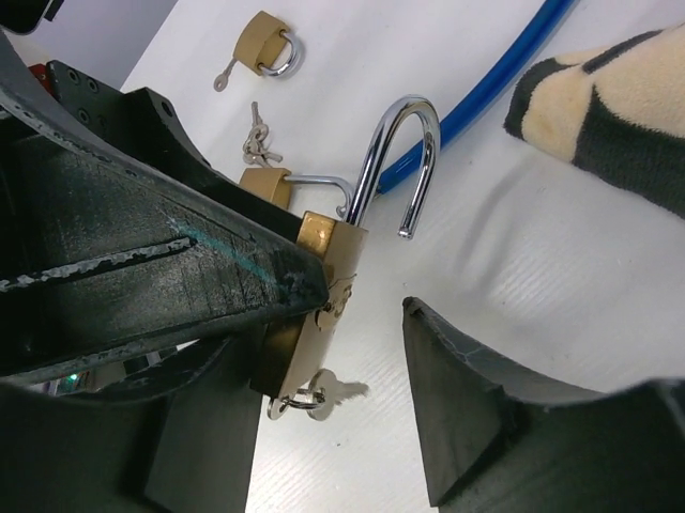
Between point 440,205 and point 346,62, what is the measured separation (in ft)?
0.481

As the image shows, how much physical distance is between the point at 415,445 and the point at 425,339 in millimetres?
148

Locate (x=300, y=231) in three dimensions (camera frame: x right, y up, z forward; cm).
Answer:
(-1.1, 0.7, 11.2)

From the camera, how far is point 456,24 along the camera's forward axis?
0.270 m

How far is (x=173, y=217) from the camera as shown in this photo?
0.103 meters

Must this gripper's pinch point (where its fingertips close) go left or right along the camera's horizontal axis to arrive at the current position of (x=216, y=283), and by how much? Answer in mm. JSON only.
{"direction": "left", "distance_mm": 29}

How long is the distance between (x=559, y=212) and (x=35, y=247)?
21.8 cm

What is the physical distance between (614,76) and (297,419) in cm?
24.9

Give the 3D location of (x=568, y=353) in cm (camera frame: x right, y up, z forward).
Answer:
(10.7, -4.5, 19.7)

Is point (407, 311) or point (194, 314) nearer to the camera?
point (194, 314)

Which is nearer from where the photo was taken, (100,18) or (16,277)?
(16,277)

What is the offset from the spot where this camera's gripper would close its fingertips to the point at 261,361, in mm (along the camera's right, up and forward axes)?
(-20, -12, -34)

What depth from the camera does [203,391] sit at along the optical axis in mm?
71

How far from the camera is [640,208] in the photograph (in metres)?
0.193

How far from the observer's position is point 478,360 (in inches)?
3.49

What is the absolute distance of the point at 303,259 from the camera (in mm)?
102

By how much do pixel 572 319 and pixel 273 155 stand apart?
243 mm

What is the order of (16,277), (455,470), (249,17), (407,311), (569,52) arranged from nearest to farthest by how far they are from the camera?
(455,470) → (16,277) → (407,311) → (569,52) → (249,17)

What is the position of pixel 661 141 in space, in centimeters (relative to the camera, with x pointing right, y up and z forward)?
(11.9, 4.3, 15.3)

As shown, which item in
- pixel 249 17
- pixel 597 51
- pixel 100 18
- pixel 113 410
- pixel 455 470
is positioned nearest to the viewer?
pixel 113 410

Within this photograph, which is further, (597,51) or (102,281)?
(597,51)

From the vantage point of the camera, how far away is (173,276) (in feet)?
0.340

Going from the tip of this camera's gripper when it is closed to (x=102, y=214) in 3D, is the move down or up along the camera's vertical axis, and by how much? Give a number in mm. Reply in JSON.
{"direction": "up", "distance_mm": 28}

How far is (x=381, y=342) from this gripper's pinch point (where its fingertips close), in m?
0.111

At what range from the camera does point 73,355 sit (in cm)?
10.4

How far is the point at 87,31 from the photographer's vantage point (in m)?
0.510

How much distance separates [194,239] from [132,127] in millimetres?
106
